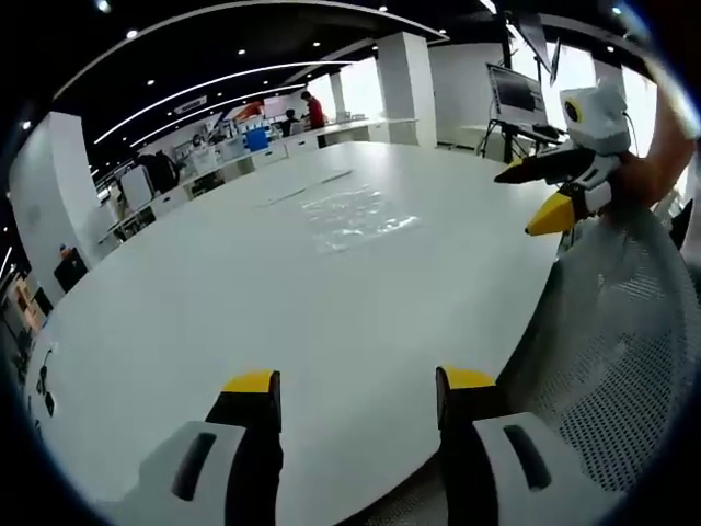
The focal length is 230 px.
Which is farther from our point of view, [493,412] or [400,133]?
[400,133]

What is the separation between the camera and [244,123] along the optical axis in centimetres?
481.5

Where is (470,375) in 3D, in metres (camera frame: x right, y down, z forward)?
(0.053, 0.052, 0.090)

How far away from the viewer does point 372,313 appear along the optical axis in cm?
23.4

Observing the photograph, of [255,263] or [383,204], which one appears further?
[383,204]

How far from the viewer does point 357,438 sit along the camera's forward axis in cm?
13.6

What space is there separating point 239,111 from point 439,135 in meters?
5.431

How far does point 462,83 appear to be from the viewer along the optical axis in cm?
330.4

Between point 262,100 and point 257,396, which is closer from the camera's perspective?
point 257,396

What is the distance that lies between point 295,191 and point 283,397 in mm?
542

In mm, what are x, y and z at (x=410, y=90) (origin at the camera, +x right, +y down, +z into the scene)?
(958, -3125, 3248)

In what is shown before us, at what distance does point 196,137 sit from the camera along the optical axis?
4183 millimetres

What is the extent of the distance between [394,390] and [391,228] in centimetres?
25.6

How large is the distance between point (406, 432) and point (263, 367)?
0.142m

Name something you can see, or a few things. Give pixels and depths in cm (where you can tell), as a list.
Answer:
- clear plastic zip bag (356, 213)
- white desk (218, 318): 25.3 cm

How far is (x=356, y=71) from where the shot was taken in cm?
416.4

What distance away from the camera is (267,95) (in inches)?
201.12

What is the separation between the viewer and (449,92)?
363.5 centimetres
